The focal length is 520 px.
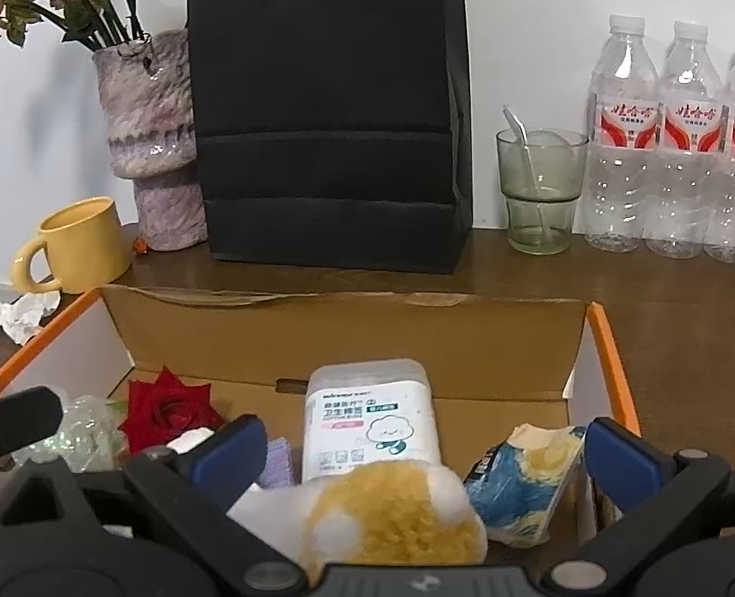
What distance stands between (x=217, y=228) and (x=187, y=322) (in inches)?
7.94

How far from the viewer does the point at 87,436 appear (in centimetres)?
24.6

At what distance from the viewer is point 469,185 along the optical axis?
495 millimetres

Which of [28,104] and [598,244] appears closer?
[598,244]

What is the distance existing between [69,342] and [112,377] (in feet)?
0.157

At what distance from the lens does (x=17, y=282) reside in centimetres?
45.3

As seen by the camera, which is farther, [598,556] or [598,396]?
[598,396]

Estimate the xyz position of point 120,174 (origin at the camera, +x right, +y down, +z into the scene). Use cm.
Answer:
(-27.3, -13.3, 51.8)

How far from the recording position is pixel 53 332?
0.969 feet

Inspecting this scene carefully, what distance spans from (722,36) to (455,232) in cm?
32.8

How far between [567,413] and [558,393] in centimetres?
1.3

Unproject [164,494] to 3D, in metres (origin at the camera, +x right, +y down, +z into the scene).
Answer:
(-0.033, 0.031, 0.076)

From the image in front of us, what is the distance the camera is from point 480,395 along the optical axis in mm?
302

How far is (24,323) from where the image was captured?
0.430 meters

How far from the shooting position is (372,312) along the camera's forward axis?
0.293m

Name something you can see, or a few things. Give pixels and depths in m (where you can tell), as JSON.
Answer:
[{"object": "glass tumbler", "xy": [539, 188]}, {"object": "open cardboard box", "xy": [356, 333], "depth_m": 0.303}]

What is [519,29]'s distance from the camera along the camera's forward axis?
43.8cm

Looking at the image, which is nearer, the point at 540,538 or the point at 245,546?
the point at 245,546
